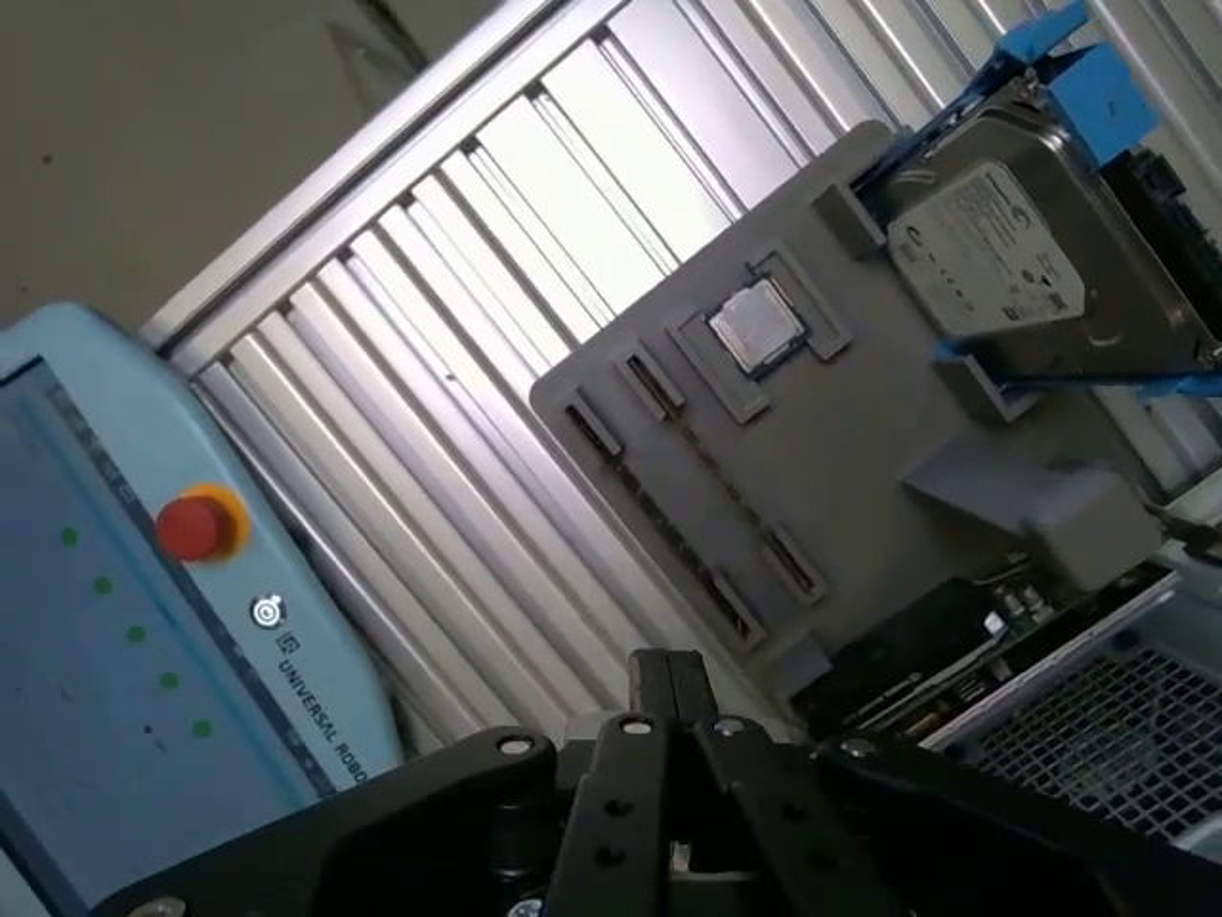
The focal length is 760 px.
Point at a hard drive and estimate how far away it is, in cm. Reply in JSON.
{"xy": [993, 237], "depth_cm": 25.4}
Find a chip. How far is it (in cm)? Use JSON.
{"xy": [758, 331], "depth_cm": 33.9}
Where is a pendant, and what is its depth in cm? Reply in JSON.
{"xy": [115, 726], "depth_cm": 36.9}
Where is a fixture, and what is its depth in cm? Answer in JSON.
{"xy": [860, 440], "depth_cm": 35.4}
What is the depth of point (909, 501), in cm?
35.7
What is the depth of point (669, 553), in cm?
36.8
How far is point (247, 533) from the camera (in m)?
0.347
